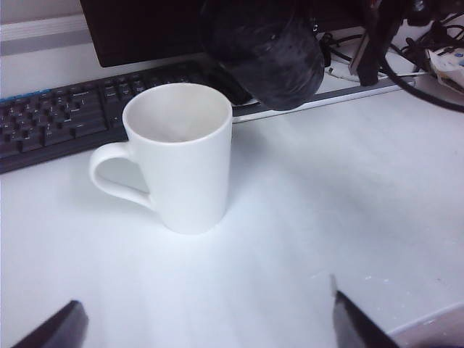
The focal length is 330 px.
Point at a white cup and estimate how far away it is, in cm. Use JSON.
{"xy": [181, 156], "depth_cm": 24.2}
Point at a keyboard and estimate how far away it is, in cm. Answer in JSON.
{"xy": [58, 123], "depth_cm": 40.8}
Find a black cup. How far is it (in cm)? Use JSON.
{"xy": [264, 43], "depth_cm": 22.9}
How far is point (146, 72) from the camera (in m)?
0.492
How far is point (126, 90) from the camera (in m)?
0.453
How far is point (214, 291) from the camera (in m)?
0.287
